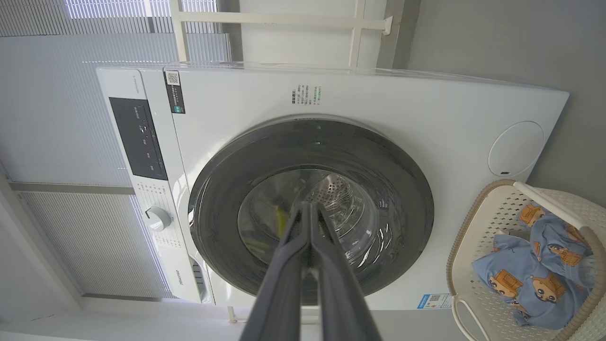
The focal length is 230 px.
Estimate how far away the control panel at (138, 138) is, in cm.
41.0
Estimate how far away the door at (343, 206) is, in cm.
40.9
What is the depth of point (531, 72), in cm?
44.9
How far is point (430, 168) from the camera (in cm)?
42.3
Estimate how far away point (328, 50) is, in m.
1.161
